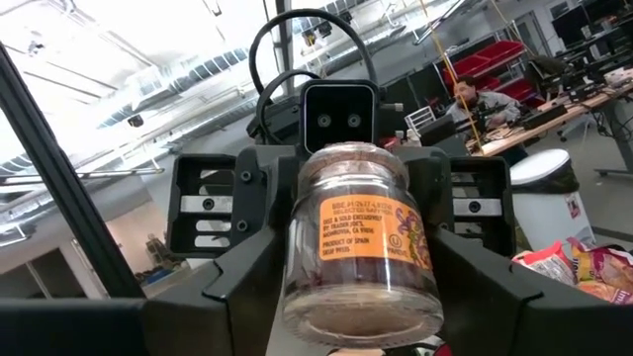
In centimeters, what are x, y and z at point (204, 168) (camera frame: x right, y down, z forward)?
(-6.5, -0.6, 18.4)

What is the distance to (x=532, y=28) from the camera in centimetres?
440.0

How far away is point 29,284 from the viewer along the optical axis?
14.155 ft

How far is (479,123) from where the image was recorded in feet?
8.448

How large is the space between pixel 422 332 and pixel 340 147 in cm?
5.6

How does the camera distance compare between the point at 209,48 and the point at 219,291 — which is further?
the point at 209,48

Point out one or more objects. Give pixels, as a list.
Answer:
- small glass jar (364, 242)

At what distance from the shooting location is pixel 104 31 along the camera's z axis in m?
2.809

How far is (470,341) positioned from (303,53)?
4.754 meters

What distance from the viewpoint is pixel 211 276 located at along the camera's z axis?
66 millimetres

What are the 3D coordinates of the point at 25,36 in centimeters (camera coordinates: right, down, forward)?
(-230.9, -113.3, 250.4)

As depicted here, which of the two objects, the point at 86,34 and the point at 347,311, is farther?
the point at 86,34

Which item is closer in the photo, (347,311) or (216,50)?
(347,311)

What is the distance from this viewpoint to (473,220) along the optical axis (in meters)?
0.172

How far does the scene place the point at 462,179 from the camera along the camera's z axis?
0.183 meters

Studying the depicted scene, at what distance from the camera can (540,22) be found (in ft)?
14.379

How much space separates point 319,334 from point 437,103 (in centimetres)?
504.8

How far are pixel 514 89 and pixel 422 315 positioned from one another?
493.5cm
